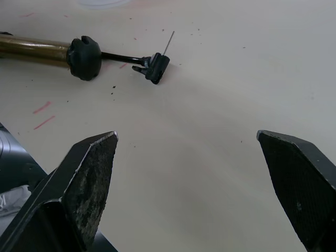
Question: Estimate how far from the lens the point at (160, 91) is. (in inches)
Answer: approx. 8.1 inches

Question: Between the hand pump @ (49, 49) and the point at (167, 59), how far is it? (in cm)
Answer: approx. 13.3 centimetres

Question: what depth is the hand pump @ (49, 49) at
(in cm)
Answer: approx. 22.9 centimetres

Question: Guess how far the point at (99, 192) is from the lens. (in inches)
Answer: approx. 3.0 inches

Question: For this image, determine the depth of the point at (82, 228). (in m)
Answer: approx. 0.063 metres

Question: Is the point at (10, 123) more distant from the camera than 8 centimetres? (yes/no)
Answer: yes

